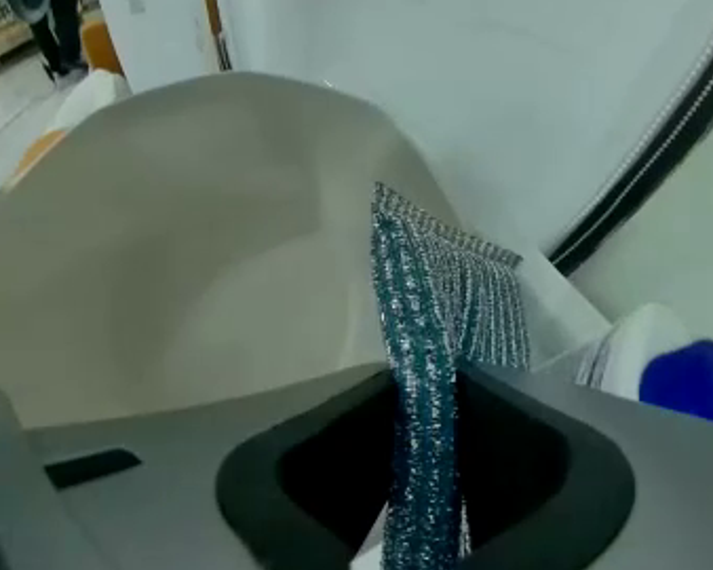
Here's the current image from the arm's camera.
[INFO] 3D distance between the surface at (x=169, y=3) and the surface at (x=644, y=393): 125 cm.
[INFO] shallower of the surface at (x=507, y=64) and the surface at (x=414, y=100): The surface at (x=507, y=64).
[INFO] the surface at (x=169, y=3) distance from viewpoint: 70 cm.
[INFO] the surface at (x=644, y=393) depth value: 7 cm.
